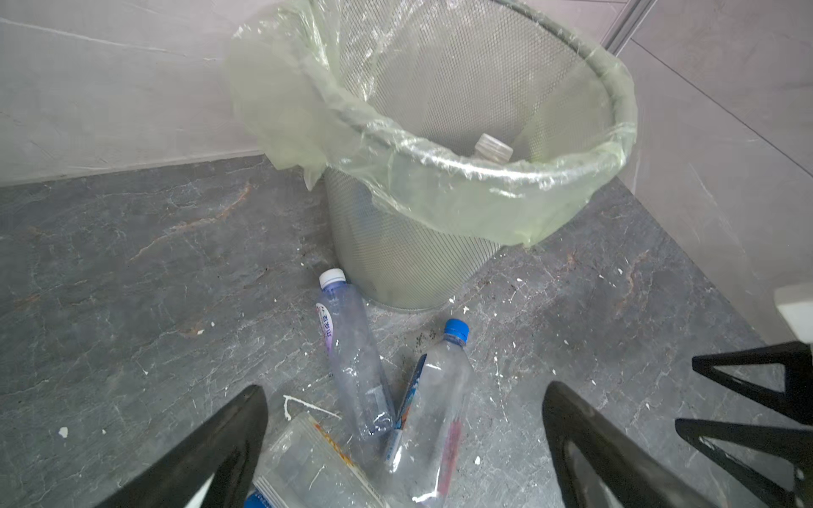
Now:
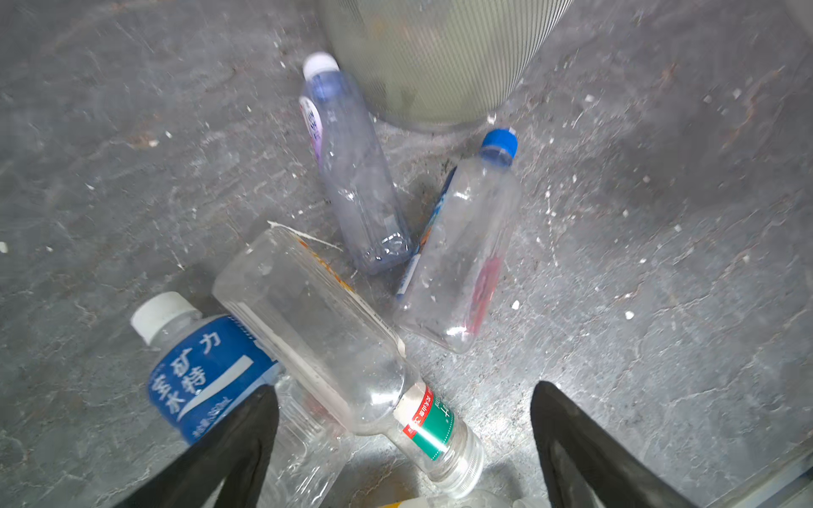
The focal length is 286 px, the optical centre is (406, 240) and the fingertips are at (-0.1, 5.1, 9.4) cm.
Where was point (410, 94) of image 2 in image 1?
[394, 294]
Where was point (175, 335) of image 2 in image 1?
out of view
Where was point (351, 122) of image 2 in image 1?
[353, 323]
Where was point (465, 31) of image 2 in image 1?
[436, 264]
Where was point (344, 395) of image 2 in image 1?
out of view
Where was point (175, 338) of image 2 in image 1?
out of view
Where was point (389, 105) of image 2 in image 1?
[379, 299]
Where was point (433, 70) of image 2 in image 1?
[410, 288]
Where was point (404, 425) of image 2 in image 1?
out of view
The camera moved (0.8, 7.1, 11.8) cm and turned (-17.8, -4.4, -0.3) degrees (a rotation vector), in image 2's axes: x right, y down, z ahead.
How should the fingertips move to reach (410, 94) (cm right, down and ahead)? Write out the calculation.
Match in image 1: (394, 294)
Lens distortion: small, but non-square pixels can throw off triangulation
Depth by eye ≈ 24.6 cm
Right of the camera ≈ 0.3 cm
Down from the camera ≈ -11.8 cm
From the fingertips = (right, down, depth) - fingertips = (0.3, -11.8, 24.6) - (-0.1, 5.1, 9.4) = (0.4, -16.9, 15.2) cm
Between the fingers? no
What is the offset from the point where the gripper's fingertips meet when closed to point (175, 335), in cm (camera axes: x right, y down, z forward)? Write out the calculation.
Match in image 1: out of view, so can't triangulate
Depth by eye ≈ 18.5 cm
Right of the camera ≈ -15.0 cm
Down from the camera ≈ 5.8 cm
From the fingertips = (right, down, depth) - fingertips = (-15.0, 5.8, 18.5) - (-0.1, 5.1, 9.4) = (-14.9, 0.7, 9.1) cm
Between the fingers? no
